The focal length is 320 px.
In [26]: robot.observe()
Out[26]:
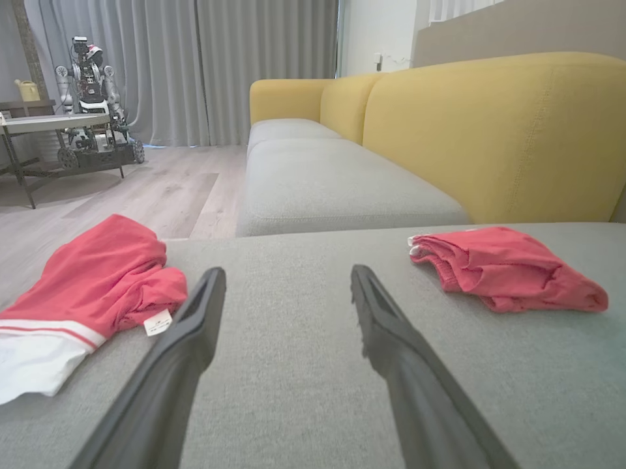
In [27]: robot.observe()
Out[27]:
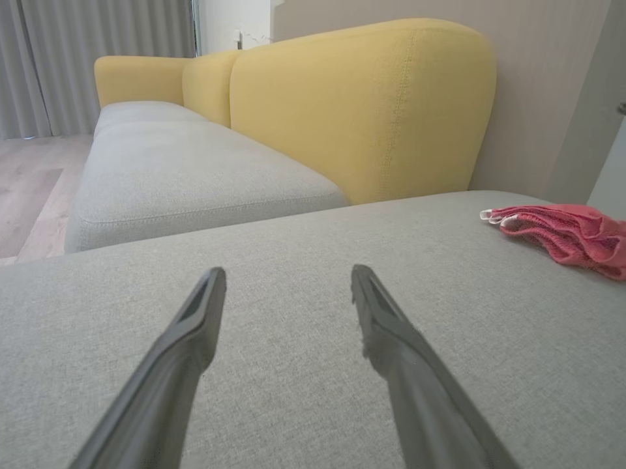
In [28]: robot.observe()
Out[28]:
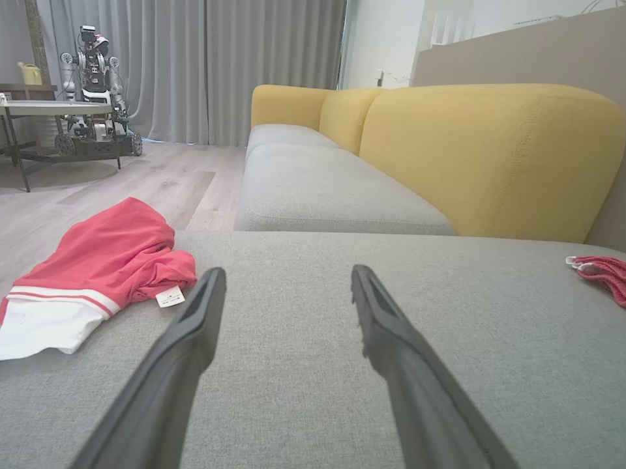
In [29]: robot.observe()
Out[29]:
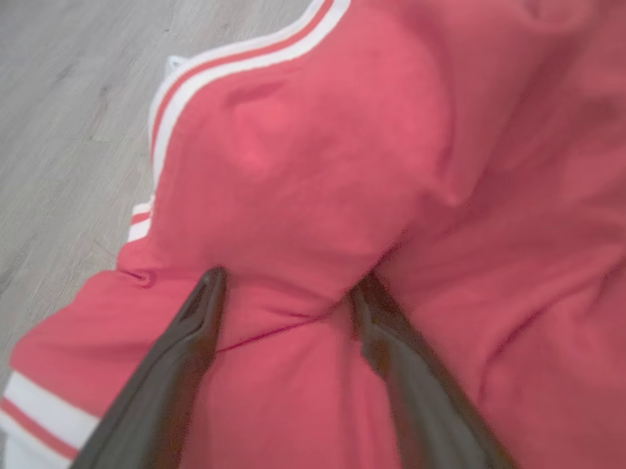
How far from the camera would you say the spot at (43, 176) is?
Around 0.64 metres.
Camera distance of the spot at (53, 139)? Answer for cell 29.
That's 0.68 metres.
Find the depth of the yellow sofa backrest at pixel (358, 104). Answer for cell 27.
0.73 metres from the camera.
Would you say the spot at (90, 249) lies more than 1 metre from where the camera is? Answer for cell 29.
no
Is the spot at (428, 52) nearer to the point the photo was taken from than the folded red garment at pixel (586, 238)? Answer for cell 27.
no
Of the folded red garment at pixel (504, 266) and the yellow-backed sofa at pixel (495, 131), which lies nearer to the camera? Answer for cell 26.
The folded red garment is nearer the lens.
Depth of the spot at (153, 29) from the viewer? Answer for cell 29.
The camera is 0.84 metres from the spot at (153, 29).
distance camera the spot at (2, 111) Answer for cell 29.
I'd estimate 0.74 metres.
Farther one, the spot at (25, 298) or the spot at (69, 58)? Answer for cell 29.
The spot at (69, 58) sits farther back.
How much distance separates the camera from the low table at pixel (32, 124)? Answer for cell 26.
Around 1.62 metres.
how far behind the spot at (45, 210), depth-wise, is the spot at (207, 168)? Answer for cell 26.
Approximately 0.99 metres.
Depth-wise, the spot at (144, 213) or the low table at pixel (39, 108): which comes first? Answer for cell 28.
The nearer one is the spot at (144, 213).
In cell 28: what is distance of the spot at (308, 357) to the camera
0.29 metres, roughly.
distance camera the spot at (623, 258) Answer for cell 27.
That's 0.33 metres.
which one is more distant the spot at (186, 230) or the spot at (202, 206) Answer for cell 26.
The spot at (202, 206) sits farther back.
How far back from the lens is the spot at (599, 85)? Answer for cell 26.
Depth: 0.67 metres.
